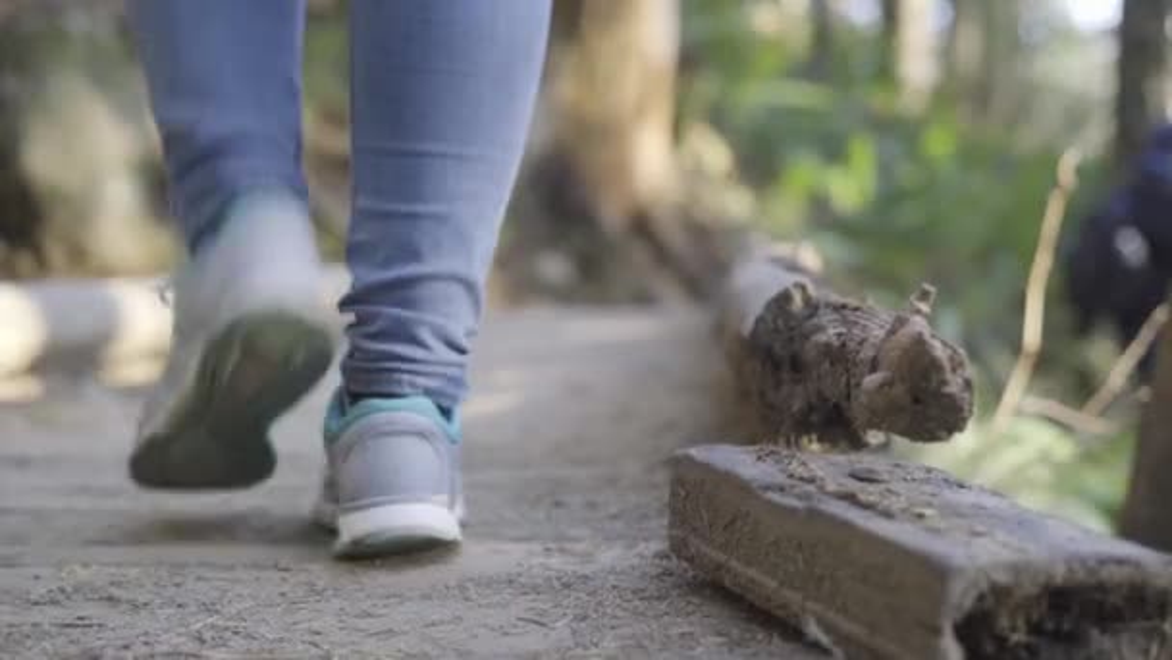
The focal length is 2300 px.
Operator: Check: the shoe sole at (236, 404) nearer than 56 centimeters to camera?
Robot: No.
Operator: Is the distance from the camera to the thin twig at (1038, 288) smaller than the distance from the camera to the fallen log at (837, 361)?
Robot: No.
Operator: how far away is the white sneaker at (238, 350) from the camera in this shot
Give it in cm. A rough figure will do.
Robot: 128 centimeters.
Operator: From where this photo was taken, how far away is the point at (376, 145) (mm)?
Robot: 1280 millimeters.
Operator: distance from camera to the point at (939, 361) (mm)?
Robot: 1151 millimeters.
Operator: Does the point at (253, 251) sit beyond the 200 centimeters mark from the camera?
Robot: No.
